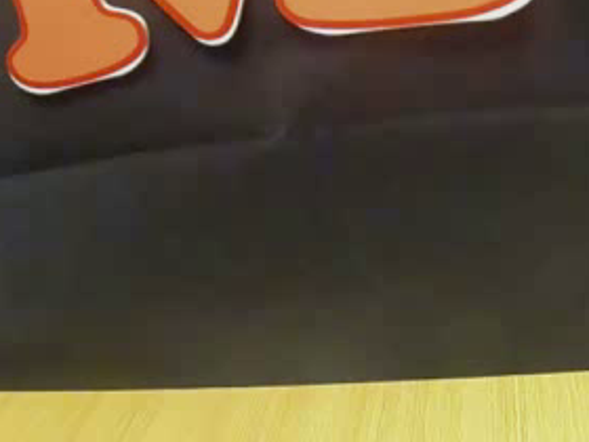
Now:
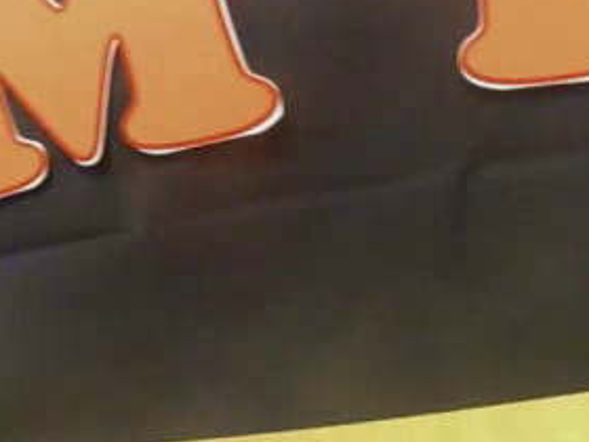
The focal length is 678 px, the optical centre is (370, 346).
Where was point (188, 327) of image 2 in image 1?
[333, 261]
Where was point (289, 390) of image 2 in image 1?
[449, 339]
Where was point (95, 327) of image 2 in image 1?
[202, 256]
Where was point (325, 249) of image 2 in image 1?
[543, 179]
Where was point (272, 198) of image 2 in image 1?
[486, 108]
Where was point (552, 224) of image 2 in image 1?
out of view
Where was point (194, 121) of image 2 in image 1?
out of view
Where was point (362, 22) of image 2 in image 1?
out of view
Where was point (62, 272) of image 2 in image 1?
[161, 186]
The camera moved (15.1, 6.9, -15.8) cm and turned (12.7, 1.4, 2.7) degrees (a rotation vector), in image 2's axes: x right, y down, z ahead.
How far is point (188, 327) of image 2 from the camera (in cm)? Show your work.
In image 1: (333, 261)
Lens distortion: too large to triangulate
Depth by eye ≈ 71.2 cm
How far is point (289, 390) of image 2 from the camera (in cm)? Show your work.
In image 1: (449, 339)
Lens distortion: too large to triangulate
Depth by eye ≈ 75.9 cm
